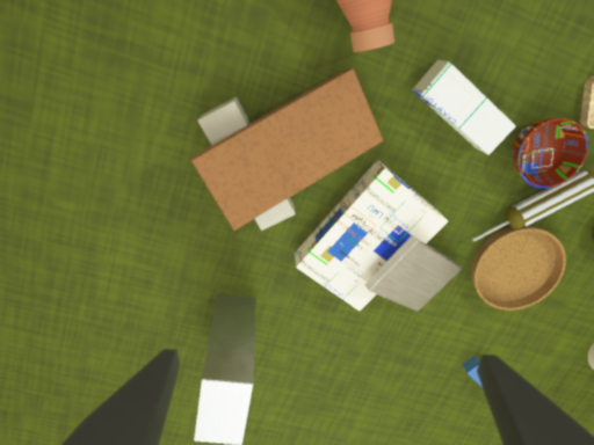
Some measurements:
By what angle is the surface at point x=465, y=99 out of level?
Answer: about 0 degrees
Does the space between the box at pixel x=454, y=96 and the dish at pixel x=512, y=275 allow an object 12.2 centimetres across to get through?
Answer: no
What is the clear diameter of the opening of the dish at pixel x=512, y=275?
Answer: about 8.2 centimetres
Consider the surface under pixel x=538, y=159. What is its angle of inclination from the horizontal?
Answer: about 0 degrees
